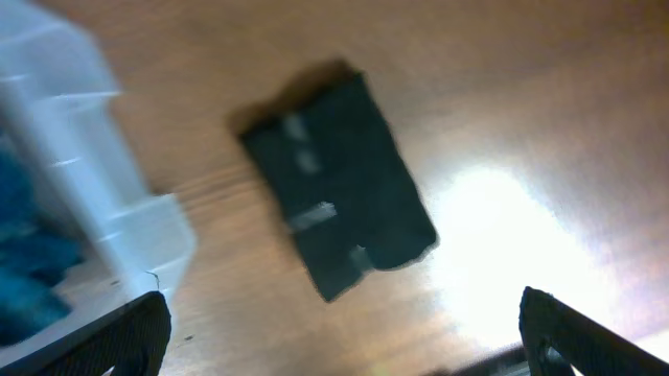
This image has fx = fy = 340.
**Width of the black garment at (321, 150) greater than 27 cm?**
nope

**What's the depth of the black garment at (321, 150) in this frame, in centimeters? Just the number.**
30.0

